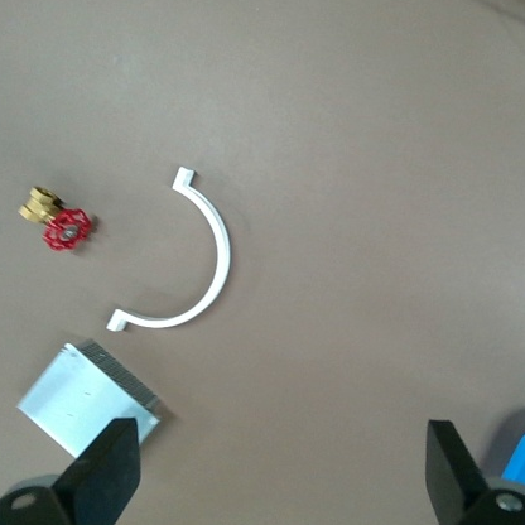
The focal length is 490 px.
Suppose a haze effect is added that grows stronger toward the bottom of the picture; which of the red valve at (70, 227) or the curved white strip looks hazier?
the curved white strip

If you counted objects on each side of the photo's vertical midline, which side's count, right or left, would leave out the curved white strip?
right

